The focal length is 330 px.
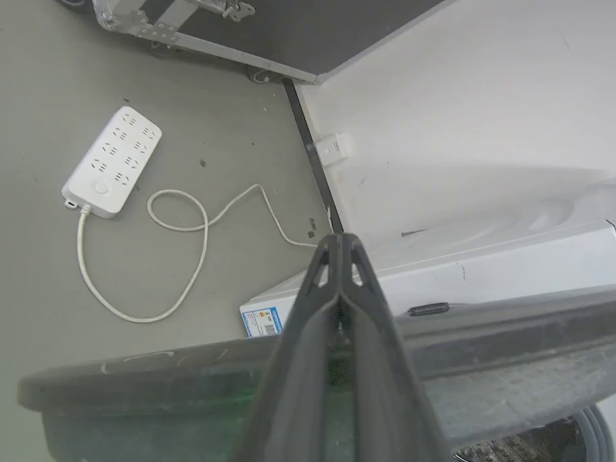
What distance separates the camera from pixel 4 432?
47.1 centimetres

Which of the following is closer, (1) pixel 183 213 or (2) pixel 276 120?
(1) pixel 183 213

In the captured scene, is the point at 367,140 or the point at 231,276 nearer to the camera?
the point at 231,276

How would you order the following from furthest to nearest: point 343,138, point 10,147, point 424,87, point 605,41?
1. point 343,138
2. point 424,87
3. point 605,41
4. point 10,147

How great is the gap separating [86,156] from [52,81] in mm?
161

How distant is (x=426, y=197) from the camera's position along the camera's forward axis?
3.399ft

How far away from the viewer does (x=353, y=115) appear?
117.8 centimetres

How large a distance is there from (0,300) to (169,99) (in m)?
0.55

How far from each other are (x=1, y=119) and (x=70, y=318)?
0.35 meters

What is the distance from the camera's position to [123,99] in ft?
2.44

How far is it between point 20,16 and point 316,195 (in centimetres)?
85.1

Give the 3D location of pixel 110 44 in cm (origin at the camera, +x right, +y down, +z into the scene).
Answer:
(-44.6, -42.3, 75.6)

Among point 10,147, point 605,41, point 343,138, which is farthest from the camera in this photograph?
point 343,138

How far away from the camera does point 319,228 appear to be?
1138mm

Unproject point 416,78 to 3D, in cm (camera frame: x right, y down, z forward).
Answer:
(35.6, -50.6, 102.3)

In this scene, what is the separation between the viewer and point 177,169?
798 mm

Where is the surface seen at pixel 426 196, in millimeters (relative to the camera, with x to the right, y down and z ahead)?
(393, -114, 1036)

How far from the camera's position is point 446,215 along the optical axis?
99.4 centimetres

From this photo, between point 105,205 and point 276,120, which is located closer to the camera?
point 105,205

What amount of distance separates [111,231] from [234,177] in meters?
0.35

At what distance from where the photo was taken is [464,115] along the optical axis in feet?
3.09

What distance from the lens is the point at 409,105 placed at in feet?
3.43

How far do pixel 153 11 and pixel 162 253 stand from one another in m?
0.46
